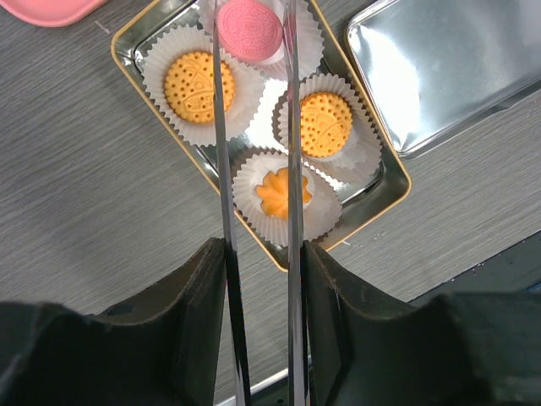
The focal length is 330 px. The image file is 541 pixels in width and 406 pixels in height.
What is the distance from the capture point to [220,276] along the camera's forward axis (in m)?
0.120

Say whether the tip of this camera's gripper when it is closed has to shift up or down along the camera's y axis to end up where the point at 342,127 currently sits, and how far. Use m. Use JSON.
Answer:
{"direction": "up", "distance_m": 0.076}

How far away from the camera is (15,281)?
0.892 feet

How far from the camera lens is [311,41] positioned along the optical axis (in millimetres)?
224

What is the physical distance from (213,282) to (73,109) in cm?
20.4

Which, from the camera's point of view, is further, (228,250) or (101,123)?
(101,123)

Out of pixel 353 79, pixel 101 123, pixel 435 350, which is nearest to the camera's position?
pixel 435 350

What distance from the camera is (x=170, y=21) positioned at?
0.219m

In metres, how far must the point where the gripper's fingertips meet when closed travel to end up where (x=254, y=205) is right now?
0.111

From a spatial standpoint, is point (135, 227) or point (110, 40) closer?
point (110, 40)

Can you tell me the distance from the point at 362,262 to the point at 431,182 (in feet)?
0.310

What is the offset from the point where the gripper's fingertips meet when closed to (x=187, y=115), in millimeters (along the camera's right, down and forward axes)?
(-54, -79, 76)

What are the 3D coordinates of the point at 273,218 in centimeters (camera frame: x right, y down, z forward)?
(0.2, 1.1, 26.3)

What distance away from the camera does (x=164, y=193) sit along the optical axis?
0.265 metres

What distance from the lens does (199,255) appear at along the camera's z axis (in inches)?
4.66

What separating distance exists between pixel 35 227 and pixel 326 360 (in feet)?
0.875

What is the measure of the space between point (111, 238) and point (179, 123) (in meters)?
0.118

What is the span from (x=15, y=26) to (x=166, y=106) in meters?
0.112

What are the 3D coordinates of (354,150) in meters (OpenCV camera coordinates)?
(0.063, -0.042, 0.252)

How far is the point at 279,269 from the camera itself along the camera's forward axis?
296mm

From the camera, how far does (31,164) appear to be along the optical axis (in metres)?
0.245

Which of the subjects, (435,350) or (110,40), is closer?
(435,350)

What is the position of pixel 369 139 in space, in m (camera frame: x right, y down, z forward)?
(0.072, -0.048, 0.243)

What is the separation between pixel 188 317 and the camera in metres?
0.074

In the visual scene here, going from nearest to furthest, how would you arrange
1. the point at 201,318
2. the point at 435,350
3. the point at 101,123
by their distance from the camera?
1. the point at 435,350
2. the point at 201,318
3. the point at 101,123

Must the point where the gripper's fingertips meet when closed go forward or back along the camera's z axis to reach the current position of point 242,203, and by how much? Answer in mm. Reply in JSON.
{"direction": "forward", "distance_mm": 105}

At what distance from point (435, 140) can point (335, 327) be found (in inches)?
9.87
